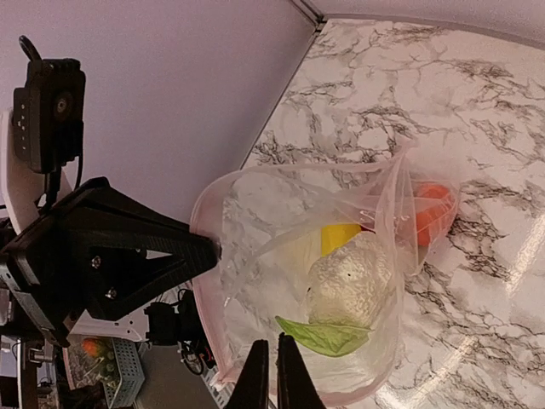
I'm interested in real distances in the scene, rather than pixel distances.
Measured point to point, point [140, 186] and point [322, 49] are 50.4 centimeters apart.
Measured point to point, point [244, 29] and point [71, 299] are 63.2 centimeters apart.
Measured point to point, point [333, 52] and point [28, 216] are 59.6 centimeters apart.
